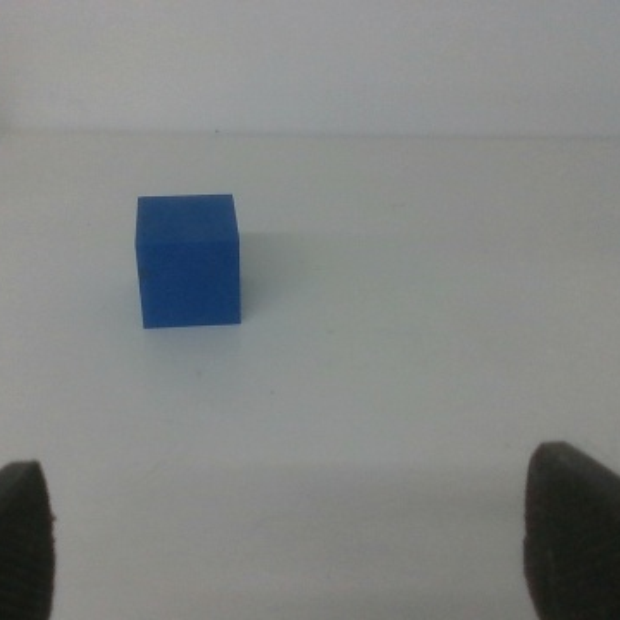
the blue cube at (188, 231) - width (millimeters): 48
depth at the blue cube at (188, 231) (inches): 15.0
